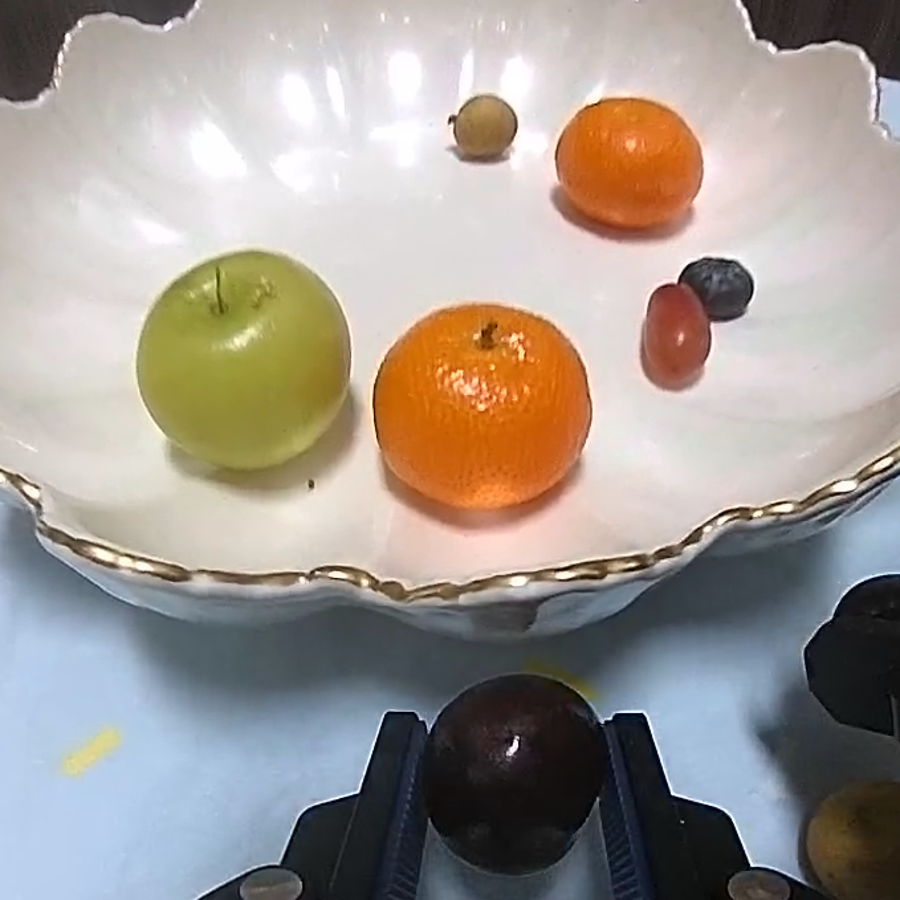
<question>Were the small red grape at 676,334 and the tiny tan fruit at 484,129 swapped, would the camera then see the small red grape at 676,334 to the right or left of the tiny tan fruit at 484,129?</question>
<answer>left</answer>
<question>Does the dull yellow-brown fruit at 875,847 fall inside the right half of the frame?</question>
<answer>yes</answer>
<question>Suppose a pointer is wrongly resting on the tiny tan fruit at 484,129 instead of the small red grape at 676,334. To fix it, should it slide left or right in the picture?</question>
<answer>right</answer>
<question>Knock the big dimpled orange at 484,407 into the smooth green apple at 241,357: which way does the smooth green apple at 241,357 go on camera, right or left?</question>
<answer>left</answer>
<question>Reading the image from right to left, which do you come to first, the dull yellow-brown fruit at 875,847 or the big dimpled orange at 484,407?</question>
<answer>the dull yellow-brown fruit</answer>
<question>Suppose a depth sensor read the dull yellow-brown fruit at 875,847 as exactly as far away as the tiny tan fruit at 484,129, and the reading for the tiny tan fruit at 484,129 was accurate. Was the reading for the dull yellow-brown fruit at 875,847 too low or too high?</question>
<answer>too high</answer>
